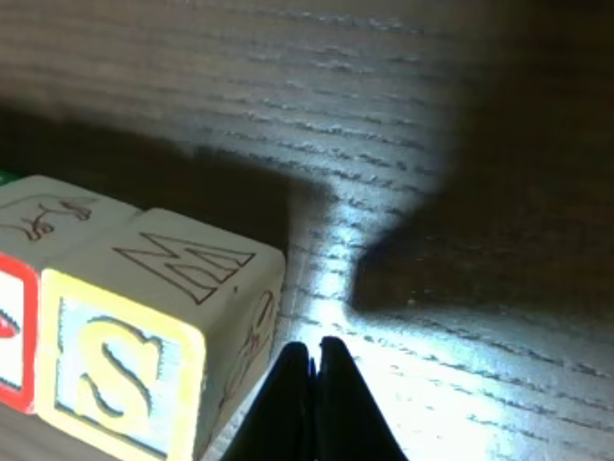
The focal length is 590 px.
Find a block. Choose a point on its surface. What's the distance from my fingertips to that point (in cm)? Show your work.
Where the fingertips would meet: pixel (302, 390), depth ≈ 9.5 cm
Block: pixel (161, 295), depth ≈ 8.9 cm
Ahead = object depth − fingertip depth = 8.9 − 9.5 = -0.6 cm
Right of the fingertips ≈ -2.1 cm
Down from the fingertips ≈ -1.7 cm
Total distance = √(ahead² + right² + down²) = √((-0.6)² + (-2.1)² + (-1.7)²) = 2.8 cm
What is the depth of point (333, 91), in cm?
9.8
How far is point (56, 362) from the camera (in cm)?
9.3
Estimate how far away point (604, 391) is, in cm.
9.5
